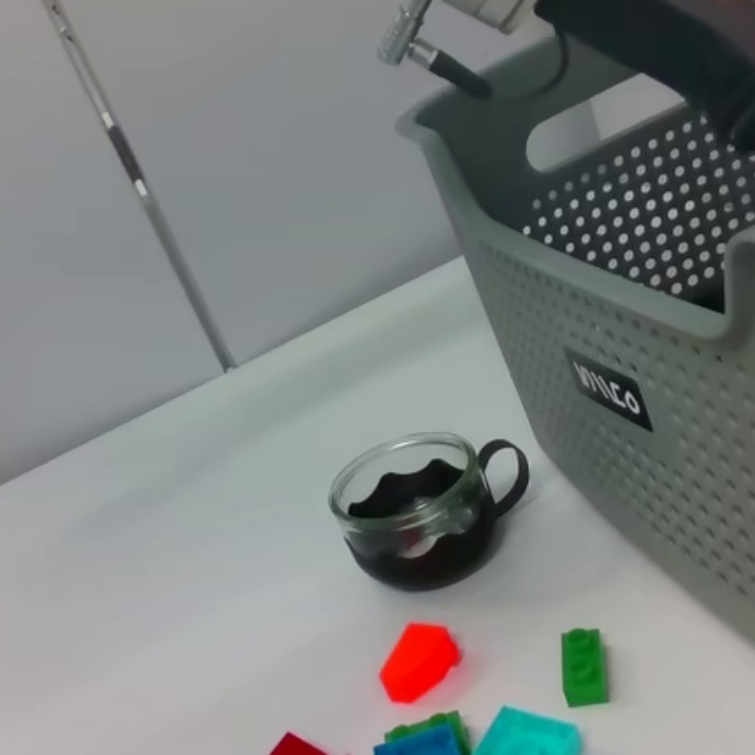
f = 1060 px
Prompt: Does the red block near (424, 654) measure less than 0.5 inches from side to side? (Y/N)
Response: N

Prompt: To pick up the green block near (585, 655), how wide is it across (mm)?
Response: approximately 16 millimetres

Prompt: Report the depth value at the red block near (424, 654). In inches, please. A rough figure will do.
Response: approximately 18 inches

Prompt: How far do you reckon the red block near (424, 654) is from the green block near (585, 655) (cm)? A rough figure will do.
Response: approximately 7 centimetres

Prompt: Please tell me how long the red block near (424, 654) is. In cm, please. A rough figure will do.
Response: approximately 4 centimetres

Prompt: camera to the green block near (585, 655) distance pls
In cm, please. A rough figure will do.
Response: approximately 43 centimetres

